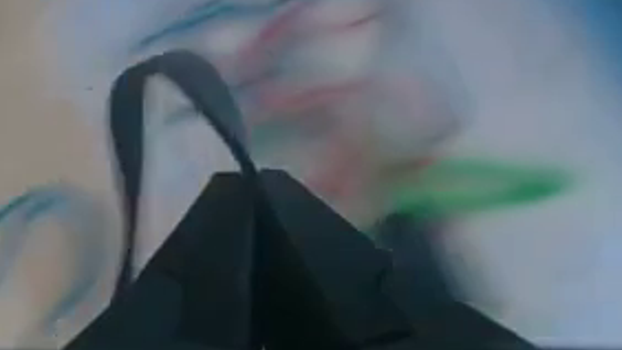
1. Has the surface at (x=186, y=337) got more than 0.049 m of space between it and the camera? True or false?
true
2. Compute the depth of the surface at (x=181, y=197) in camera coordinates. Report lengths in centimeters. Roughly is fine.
around 26 cm
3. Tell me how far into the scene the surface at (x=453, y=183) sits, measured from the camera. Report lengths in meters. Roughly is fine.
around 0.29 m
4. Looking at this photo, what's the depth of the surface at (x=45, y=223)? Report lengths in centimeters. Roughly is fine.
around 24 cm
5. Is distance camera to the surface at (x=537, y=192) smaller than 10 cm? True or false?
false
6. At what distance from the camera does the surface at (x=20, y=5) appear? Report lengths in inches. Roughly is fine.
around 10 in
